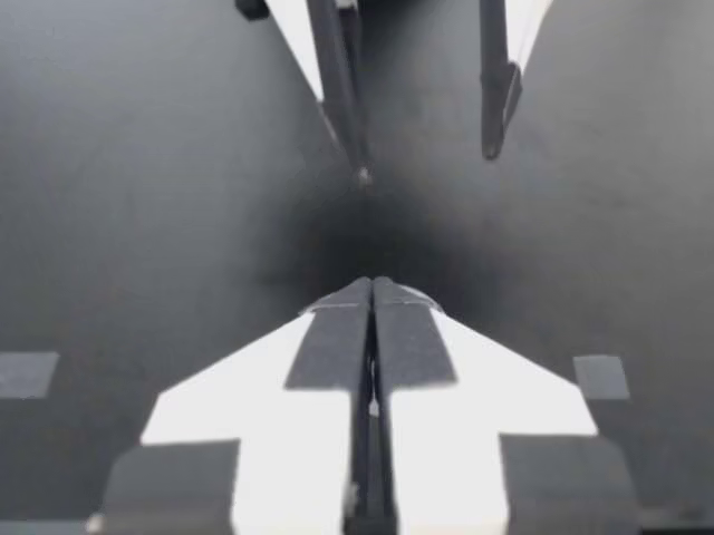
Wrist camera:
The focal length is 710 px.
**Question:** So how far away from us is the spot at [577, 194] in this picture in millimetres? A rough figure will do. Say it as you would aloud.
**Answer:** Three hundred fifteen millimetres

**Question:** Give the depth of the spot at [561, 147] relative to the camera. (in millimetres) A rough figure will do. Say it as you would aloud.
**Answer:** Three hundred thirty-two millimetres

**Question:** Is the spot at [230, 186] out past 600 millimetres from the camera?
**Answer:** No

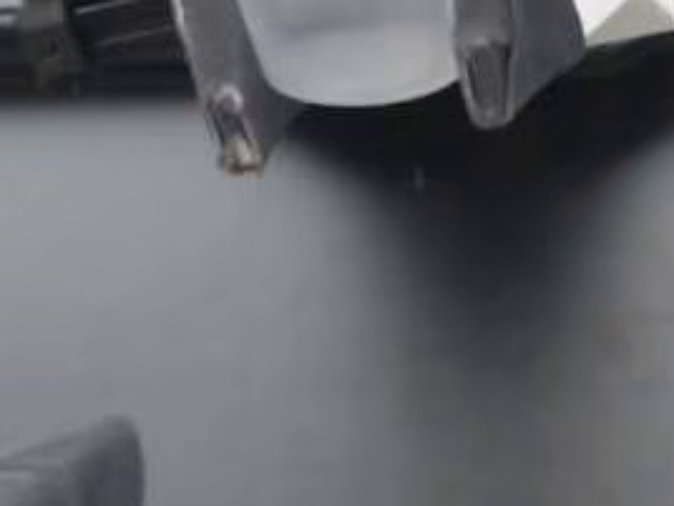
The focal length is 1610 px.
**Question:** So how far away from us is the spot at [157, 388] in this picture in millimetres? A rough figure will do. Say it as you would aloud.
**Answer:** Four hundred thirty-seven millimetres

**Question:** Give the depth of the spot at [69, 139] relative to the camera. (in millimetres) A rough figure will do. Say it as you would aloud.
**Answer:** Five hundred fifty-five millimetres

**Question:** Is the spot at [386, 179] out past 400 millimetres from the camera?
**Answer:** Yes

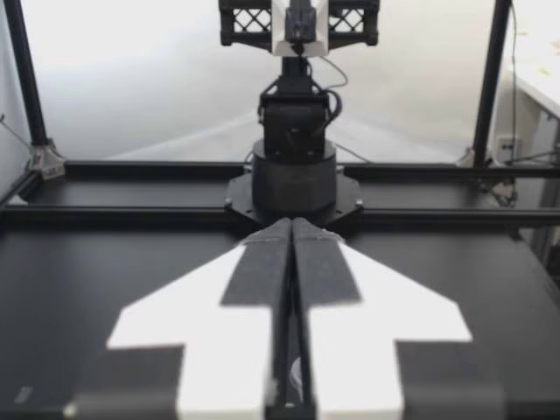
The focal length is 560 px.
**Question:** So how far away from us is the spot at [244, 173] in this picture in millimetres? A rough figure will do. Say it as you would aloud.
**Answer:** Nine hundred forty-two millimetres

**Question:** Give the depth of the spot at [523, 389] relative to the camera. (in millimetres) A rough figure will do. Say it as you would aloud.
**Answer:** Five hundred thirteen millimetres

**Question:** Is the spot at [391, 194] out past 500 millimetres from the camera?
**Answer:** Yes

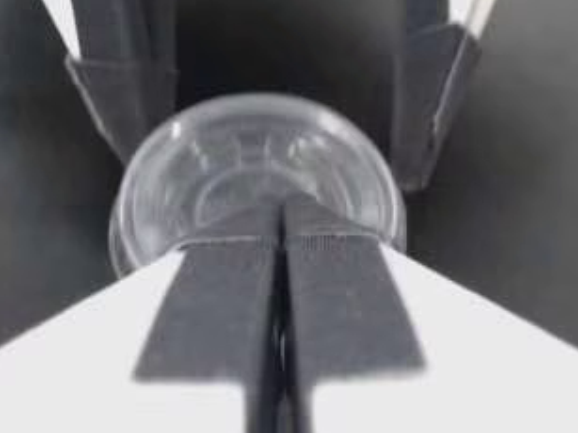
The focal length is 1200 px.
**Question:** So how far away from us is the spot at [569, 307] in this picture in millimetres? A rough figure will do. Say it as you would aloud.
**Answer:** Two hundred eight millimetres

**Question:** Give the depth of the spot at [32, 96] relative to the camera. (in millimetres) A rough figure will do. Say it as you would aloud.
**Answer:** Two hundred twenty-nine millimetres

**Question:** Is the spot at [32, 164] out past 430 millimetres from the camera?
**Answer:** No

